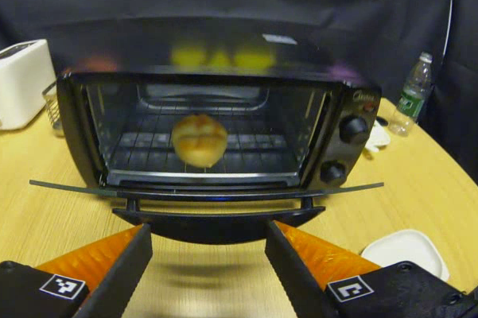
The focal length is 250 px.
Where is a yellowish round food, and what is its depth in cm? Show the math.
Pixel: (199, 132)
Edge pixels: (172, 141), (227, 141)
Apparent size = 227 − 172 = 55 px
Actual size ≈ 6.2 cm
Distance = focal length × actual size / apparent size = 250 × 6.2 / 55 = 28.2 cm
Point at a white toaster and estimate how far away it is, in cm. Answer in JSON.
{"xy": [12, 76], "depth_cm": 36.3}
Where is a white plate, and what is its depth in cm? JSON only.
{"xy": [407, 245], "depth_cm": 22.3}
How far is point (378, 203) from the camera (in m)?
0.301
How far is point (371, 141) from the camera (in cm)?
41.7
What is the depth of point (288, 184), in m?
0.292
